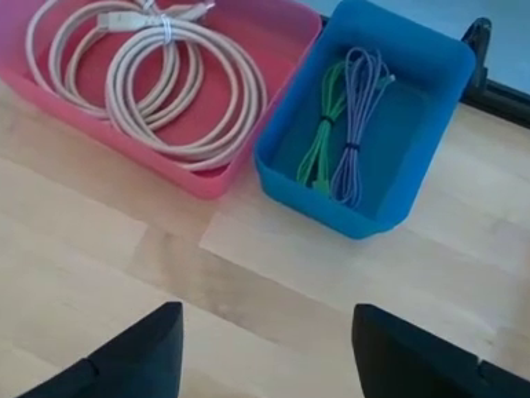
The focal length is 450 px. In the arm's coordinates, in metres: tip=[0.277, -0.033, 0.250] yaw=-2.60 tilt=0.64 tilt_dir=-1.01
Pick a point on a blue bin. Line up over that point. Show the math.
Blue bin: at (430, 59)
Spot straight below the gripper: (249, 360)
Error right in the image ~ 0.164 m
Error up in the image ~ 0.263 m
Image right, in the arm's axes = (cos(yaw), sin(yaw)) = (cos(-2.60), sin(-2.60)) = (-0.857, -0.516)
Image up, in the arm's axes = (-sin(yaw), cos(yaw)) = (0.516, -0.857)
Move = error right * image right + error up * image up = 0.164 * (-0.857, -0.516) + 0.263 * (0.516, -0.857) = (-0.005, -0.310) m
Target = tip + move = (0.277, -0.033) + (-0.005, -0.310) = (0.272, -0.343) m
Length of the move = sqrt((-0.005)**2 + (-0.310)**2) = 0.310 m
Lined up before the move (within 0.02 m)? 0.310 >= 0.02, so no
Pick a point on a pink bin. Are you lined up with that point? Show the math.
Pink bin: at (274, 26)
Spot straight below the gripper: (249, 360)
Error right in the image ~ 0.026 m
Error up in the image ~ 0.312 m
Image right, in the arm's axes = (cos(yaw), sin(yaw)) = (cos(-2.60), sin(-2.60)) = (-0.857, -0.516)
Image up, in the arm's axes = (-sin(yaw), cos(yaw)) = (0.516, -0.857)
Move = error right * image right + error up * image up = 0.026 * (-0.857, -0.516) + 0.312 * (0.516, -0.857) = (0.139, -0.281) m
Target = tip + move = (0.277, -0.033) + (0.139, -0.281) = (0.416, -0.314) m
Length of the move = sqrt(0.139**2 + (-0.281)**2) = 0.313 m
Lined up (within 0.02 m)? 0.313 >= 0.02, so no
